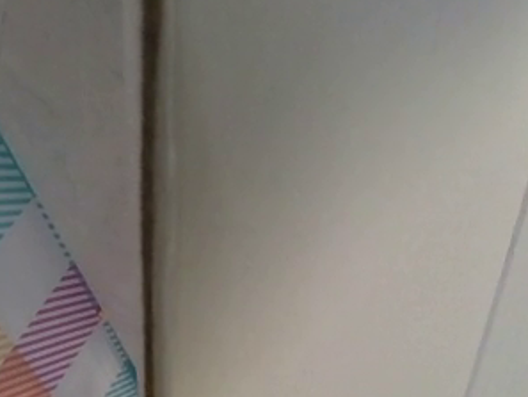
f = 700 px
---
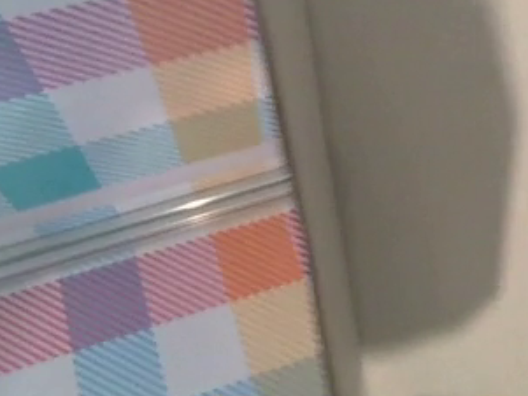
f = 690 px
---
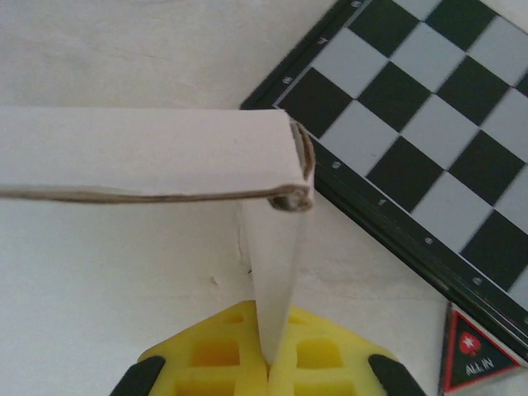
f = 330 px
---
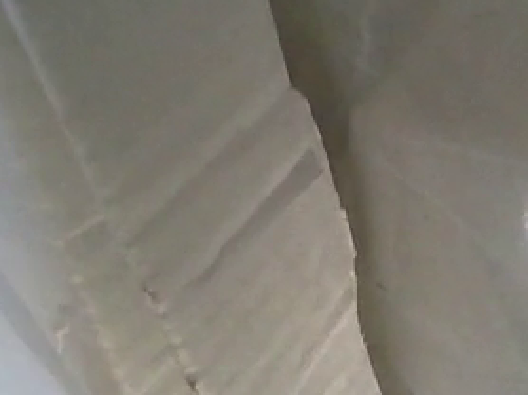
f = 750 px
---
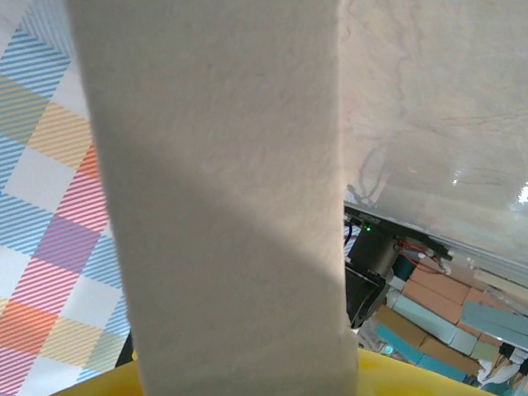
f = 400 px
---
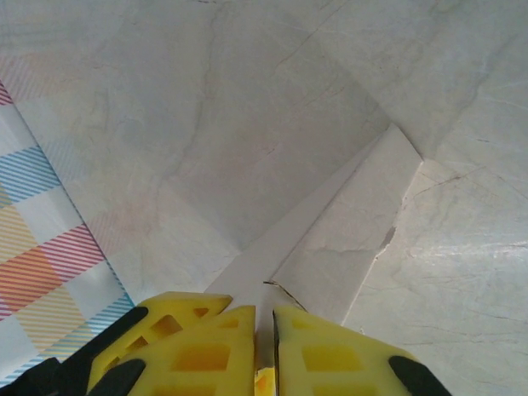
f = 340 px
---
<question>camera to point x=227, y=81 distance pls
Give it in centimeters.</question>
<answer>25.0 cm</answer>
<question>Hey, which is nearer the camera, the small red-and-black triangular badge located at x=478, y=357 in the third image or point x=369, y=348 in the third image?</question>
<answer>point x=369, y=348 in the third image</answer>
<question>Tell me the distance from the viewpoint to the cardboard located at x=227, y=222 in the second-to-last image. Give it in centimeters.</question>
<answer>5.5 cm</answer>
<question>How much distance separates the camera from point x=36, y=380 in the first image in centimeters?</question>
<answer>57.6 cm</answer>
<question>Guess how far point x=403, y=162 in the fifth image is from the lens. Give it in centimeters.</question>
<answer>22.5 cm</answer>
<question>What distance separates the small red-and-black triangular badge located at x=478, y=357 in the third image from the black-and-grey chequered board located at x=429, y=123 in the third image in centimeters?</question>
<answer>17.3 cm</answer>
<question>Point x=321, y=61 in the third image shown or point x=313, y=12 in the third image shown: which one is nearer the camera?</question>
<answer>point x=321, y=61 in the third image shown</answer>
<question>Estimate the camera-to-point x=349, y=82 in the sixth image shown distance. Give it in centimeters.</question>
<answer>19.3 cm</answer>
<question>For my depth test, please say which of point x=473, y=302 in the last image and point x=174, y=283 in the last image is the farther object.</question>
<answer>point x=174, y=283 in the last image</answer>
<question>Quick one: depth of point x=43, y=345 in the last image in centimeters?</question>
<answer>60.1 cm</answer>
